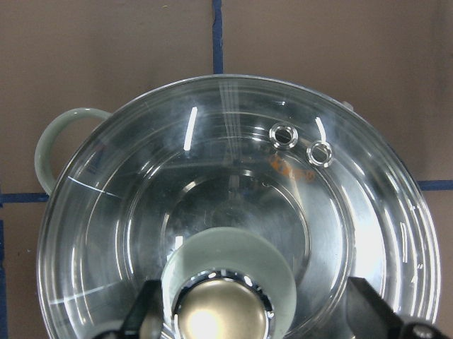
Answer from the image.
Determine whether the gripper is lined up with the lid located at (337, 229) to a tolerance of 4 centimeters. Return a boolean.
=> false
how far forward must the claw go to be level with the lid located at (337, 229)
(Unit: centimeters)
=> ~10.2 centimeters
